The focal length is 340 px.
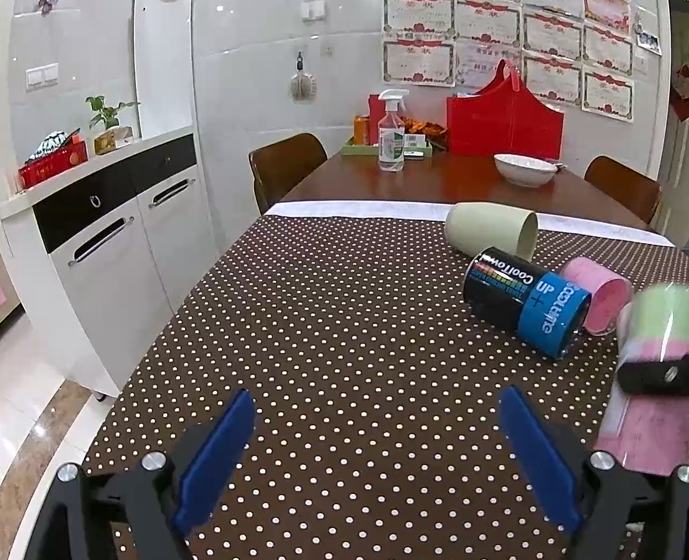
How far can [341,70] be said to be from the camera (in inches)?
45.61

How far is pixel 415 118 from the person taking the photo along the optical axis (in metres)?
1.21

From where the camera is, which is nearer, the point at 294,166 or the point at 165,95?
the point at 294,166

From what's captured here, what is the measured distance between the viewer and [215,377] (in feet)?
0.87

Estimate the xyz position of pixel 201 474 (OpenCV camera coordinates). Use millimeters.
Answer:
(-38, 48, 71)

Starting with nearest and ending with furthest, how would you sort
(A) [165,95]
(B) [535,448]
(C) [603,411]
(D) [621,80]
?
(B) [535,448]
(C) [603,411]
(D) [621,80]
(A) [165,95]

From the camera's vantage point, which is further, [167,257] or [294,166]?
[167,257]

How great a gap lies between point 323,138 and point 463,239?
3.565 ft

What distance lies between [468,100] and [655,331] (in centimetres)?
107.1

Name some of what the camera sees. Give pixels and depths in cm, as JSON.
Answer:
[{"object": "white cabinet", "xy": [114, 238], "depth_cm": 96.2}, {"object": "tablecloth", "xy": [346, 343], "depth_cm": 29.8}, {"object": "bowl", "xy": [525, 170], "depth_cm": 69.5}]

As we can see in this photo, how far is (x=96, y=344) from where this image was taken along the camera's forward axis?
0.88 metres

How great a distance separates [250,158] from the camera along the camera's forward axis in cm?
79.2

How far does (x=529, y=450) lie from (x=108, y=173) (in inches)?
49.19

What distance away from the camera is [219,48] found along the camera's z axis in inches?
45.50

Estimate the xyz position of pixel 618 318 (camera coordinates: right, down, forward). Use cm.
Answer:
(26.6, 3.5, 25.2)

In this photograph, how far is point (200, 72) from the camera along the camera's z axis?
1221mm

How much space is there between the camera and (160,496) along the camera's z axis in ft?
0.19

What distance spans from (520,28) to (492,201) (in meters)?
0.96
